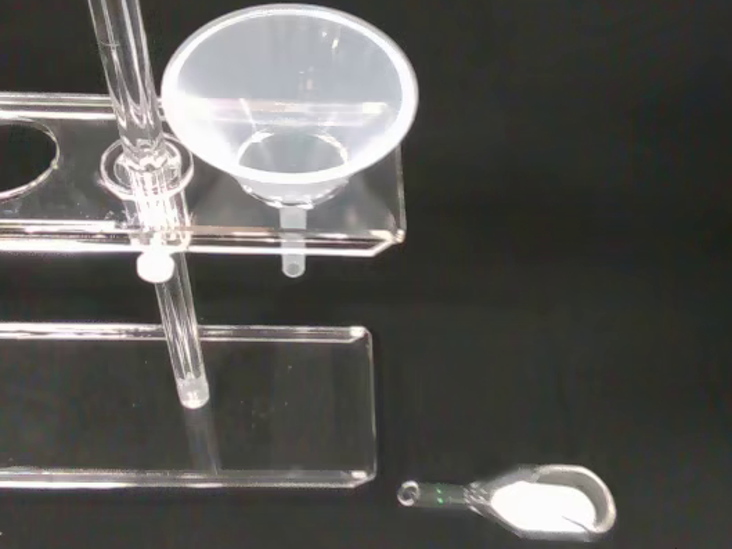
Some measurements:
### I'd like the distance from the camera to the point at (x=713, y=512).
about 44.9cm

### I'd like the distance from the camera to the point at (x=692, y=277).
about 54.8cm

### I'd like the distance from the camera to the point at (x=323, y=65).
about 32.8cm

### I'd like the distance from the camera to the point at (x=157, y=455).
about 44.7cm

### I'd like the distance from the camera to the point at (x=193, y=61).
about 30.9cm

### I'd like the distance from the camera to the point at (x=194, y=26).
about 68.1cm

